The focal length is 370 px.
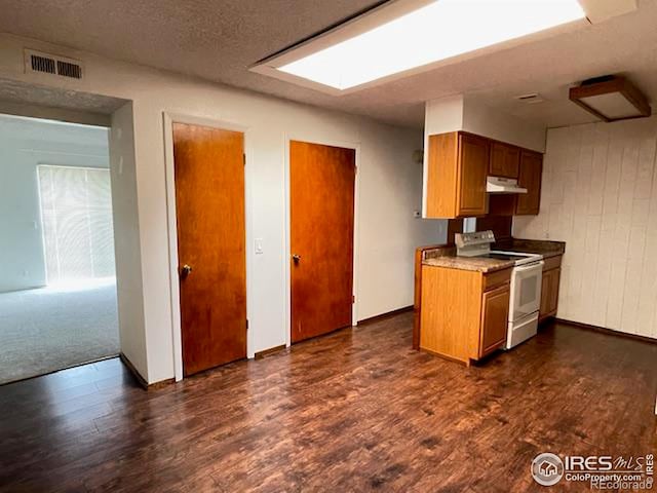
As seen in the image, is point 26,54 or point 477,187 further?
point 477,187

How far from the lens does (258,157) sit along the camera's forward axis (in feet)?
11.0

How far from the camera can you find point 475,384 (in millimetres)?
2994

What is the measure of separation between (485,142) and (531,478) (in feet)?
9.33

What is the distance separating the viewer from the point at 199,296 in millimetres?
3111

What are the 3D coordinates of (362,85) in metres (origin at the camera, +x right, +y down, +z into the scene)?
(0.27, -1.28, 2.95)

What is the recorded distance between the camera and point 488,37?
214 centimetres

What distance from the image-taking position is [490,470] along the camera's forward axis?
202 cm

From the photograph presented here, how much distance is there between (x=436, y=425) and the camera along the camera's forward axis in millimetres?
2430

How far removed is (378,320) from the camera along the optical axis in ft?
15.1

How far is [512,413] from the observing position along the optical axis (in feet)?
8.46

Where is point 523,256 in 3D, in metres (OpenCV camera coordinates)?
(2.08, 0.10, 3.94)

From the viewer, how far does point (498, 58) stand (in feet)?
7.80

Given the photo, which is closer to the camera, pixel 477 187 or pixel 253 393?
pixel 253 393

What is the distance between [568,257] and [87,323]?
5.92 metres

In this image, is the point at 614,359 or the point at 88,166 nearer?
the point at 614,359

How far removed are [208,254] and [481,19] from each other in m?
2.52

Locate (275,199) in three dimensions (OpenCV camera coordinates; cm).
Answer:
(-50, -44, 351)

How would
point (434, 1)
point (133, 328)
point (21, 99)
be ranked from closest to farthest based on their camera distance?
point (434, 1) → point (21, 99) → point (133, 328)

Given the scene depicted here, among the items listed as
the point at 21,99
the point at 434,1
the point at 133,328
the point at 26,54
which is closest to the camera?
the point at 434,1

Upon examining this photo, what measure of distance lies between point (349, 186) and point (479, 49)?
208 cm

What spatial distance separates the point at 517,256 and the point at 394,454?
2.67 metres

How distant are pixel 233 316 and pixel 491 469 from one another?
226cm
